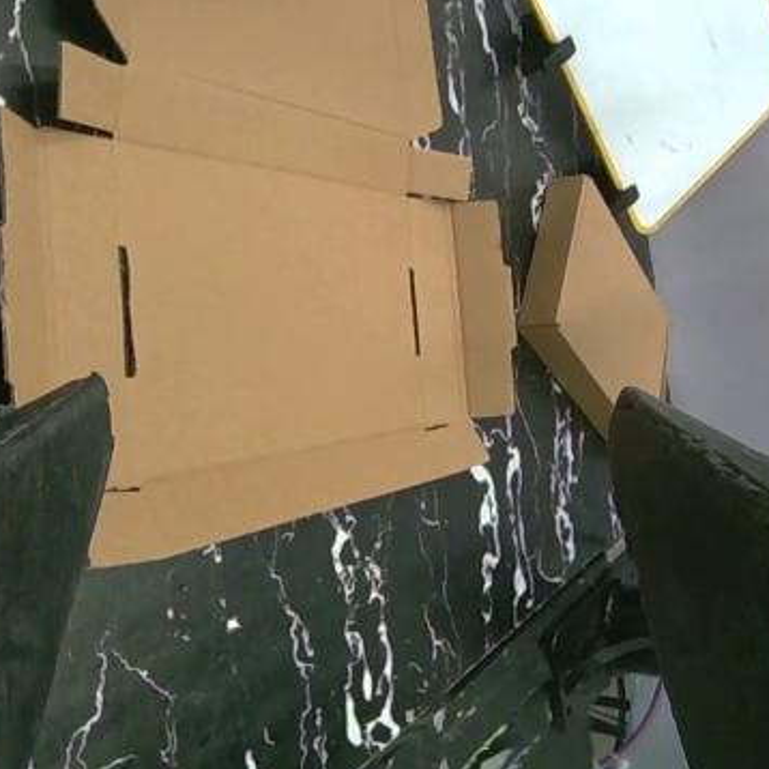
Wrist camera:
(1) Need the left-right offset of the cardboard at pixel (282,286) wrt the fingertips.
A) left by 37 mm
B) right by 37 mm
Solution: A)
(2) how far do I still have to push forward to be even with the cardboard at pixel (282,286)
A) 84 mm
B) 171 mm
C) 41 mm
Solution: B)
